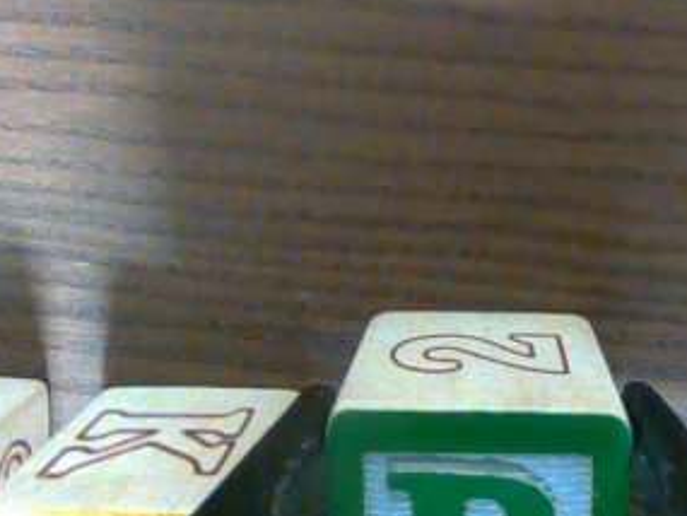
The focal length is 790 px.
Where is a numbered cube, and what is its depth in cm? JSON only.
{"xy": [480, 435], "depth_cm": 7.4}
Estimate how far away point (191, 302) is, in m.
0.107
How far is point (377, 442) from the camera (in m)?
0.074
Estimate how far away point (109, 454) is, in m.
0.089
